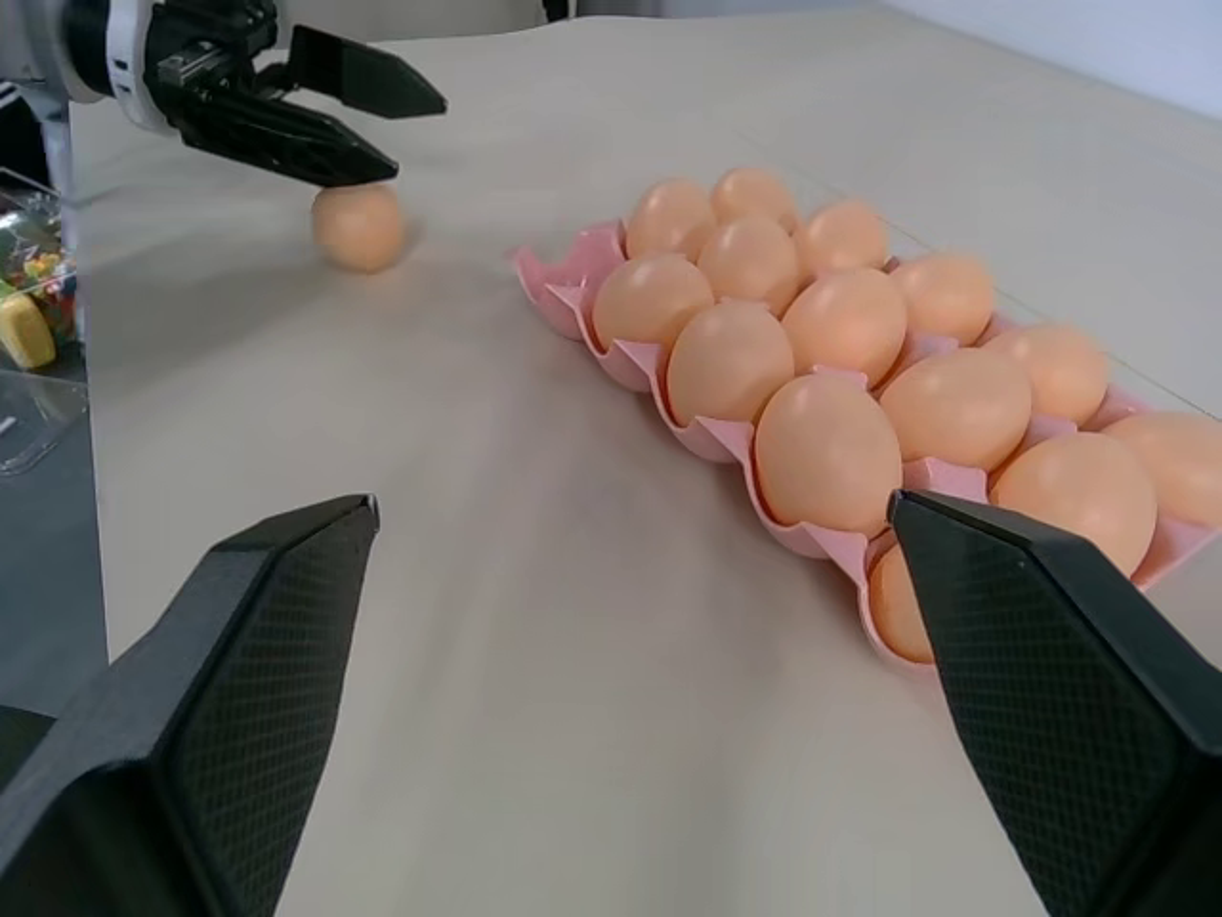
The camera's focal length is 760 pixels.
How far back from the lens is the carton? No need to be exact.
It's roughly 11 in from the lens.
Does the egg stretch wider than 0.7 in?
Yes.
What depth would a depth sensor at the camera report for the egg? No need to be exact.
That's 13 in.
